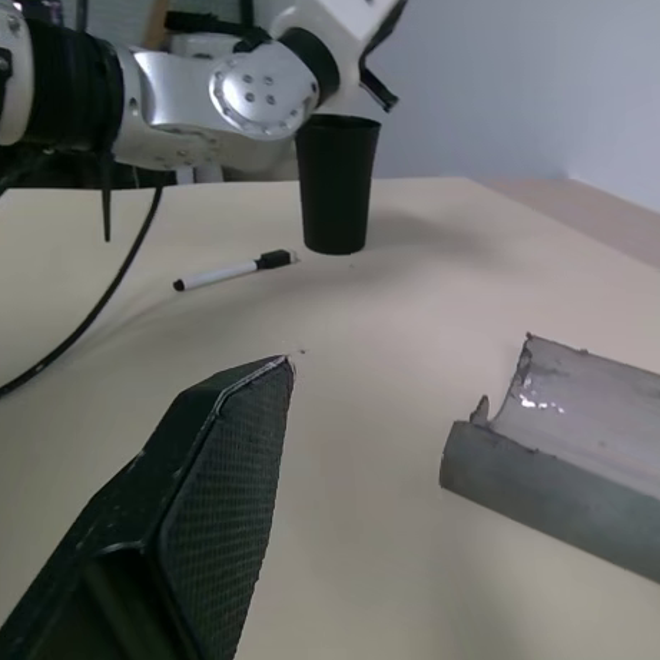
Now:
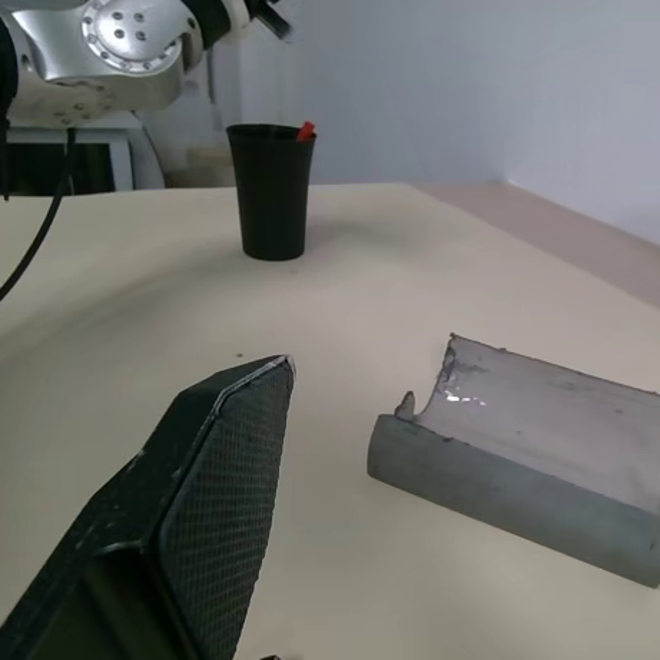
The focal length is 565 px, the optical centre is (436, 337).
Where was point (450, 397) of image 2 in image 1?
[525, 402]
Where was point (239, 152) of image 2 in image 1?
[303, 144]
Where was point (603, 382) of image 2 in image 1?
out of view
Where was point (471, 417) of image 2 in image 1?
[550, 425]
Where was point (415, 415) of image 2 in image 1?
[489, 422]
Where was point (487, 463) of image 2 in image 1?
[575, 479]
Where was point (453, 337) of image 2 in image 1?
[529, 337]
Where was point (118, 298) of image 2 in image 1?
[182, 292]
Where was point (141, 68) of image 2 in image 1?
moved
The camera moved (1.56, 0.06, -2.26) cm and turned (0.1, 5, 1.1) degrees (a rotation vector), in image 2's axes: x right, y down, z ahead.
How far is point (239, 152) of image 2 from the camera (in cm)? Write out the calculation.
Same point in image 1: (303, 144)
Lens distortion: small
Corrected for the turn = (303, 144) rotated by (-0.1, -5, -1.1) degrees = (246, 143)
Parallax in y = 143 − 152 = -9 px, too small to triangulate
Depth ≈ 48.2 cm
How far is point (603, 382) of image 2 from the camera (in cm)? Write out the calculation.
Same point in image 1: out of view, so can't triangulate
Depth ≈ 32.7 cm
